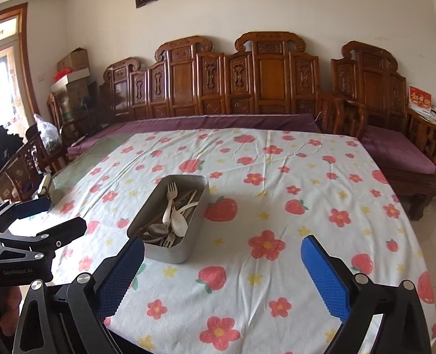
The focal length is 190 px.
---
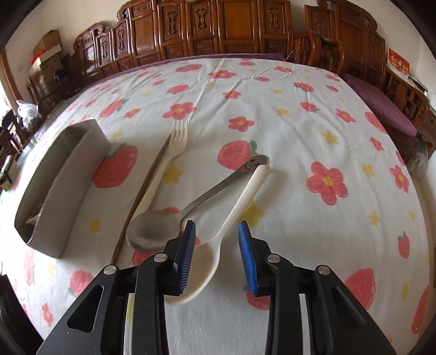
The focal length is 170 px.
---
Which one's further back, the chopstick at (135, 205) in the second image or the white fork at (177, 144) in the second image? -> The white fork
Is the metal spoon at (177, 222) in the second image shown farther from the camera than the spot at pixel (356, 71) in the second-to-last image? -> No
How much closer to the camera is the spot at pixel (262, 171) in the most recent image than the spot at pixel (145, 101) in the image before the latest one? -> 141.3 centimeters
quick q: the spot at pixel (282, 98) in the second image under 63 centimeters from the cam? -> Yes
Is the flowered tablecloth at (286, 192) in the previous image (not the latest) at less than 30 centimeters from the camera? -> No
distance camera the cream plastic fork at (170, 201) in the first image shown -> Approximately 43.4 centimeters
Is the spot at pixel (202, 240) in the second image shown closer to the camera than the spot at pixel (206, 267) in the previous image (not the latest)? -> Yes
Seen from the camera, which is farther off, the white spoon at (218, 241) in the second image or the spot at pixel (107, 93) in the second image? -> The spot at pixel (107, 93) in the second image
